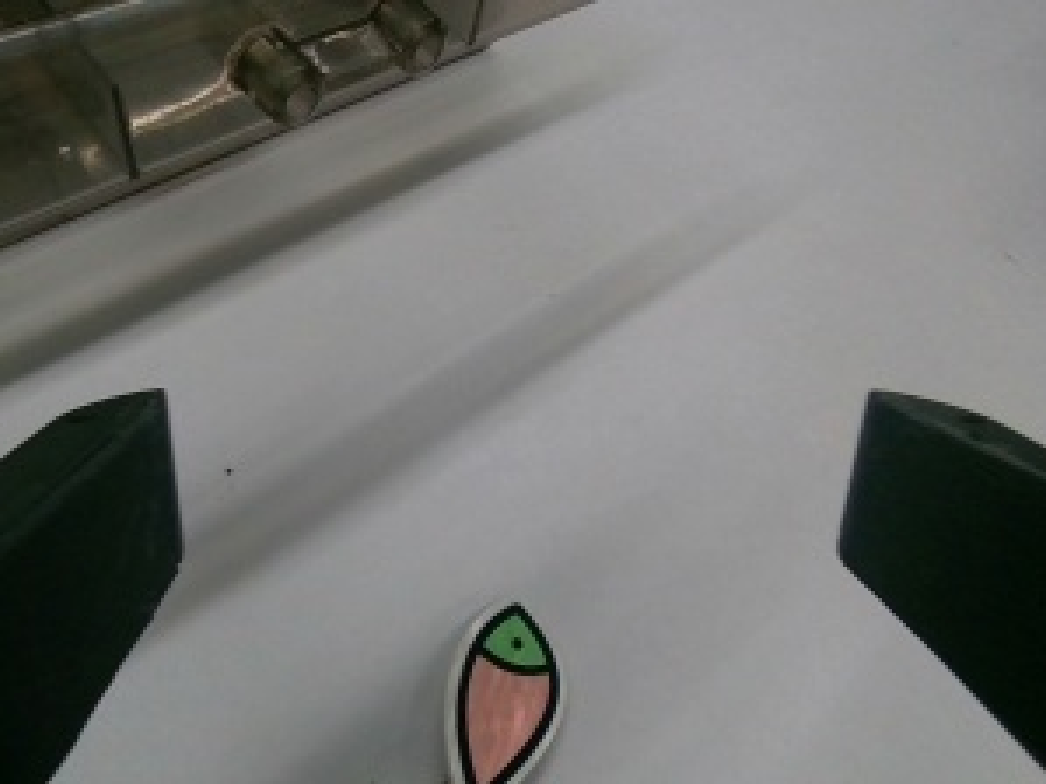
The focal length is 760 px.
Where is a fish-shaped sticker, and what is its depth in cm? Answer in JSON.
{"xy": [498, 708], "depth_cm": 14.9}
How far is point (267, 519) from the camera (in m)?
0.167
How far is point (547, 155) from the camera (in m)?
0.239
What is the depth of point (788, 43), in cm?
29.4
